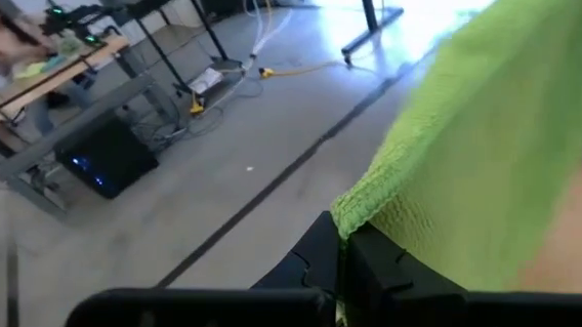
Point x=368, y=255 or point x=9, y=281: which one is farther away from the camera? point x=9, y=281
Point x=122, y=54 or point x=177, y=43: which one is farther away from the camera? point x=177, y=43
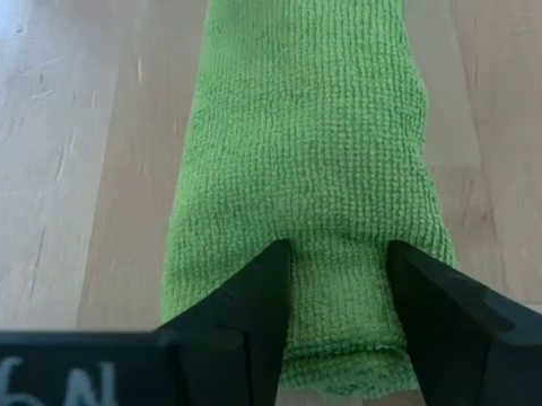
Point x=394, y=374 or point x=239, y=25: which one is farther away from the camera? point x=239, y=25
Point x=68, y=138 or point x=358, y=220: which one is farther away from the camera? point x=68, y=138
